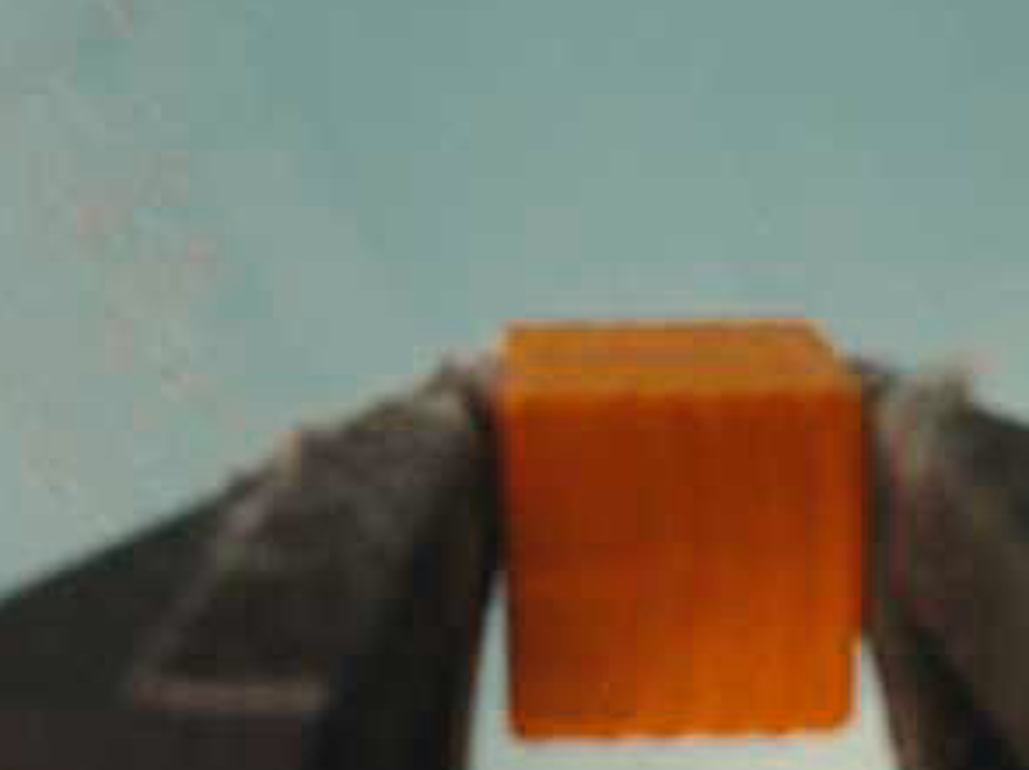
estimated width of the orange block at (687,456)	2.2 cm.
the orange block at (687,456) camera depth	13.7 cm.
